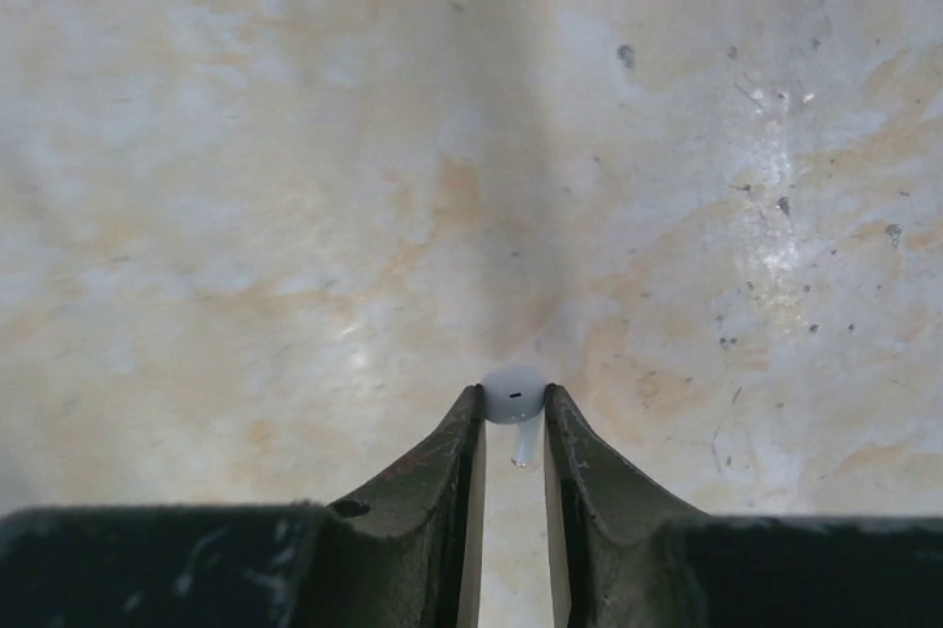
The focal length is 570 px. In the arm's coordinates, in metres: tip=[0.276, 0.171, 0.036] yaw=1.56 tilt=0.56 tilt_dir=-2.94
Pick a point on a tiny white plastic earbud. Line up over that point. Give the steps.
Tiny white plastic earbud: at (515, 385)
Going straight down, the gripper lands at: (518, 395)
Error right in the image: about 0.000 m
Error up in the image: about 0.005 m
Image right, in the arm's axes = (cos(yaw), sin(yaw)) = (cos(1.56), sin(1.56)) = (0.011, 1.000)
Image up, in the arm's axes = (-sin(yaw), cos(yaw)) = (-1.000, 0.011)
Move = error right * image right + error up * image up = 0.000 * (0.011, 1.000) + 0.005 * (-1.000, 0.011) = (-0.005, 0.000) m
New position = tip + move = (0.276, 0.171) + (-0.005, 0.000) = (0.271, 0.171) m
Length of the move = sqrt((-0.005)^2 + 0.000^2) = 0.005 m
Lined up before the move (within 0.02 m)? 0.005 < 0.02, so yes
